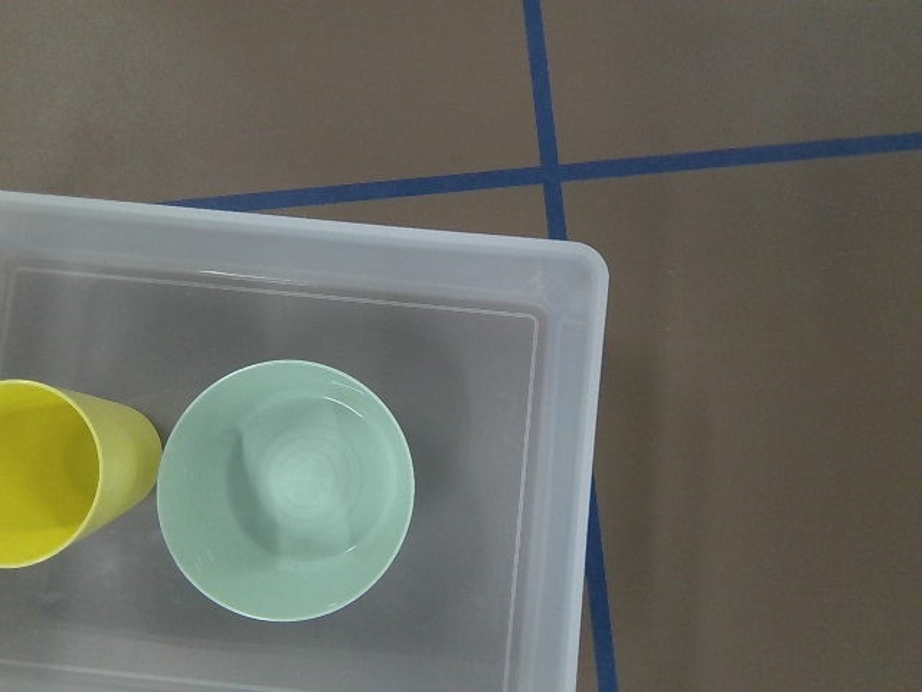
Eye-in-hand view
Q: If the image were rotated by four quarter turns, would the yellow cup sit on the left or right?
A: left
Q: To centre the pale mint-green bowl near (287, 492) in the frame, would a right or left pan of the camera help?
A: left
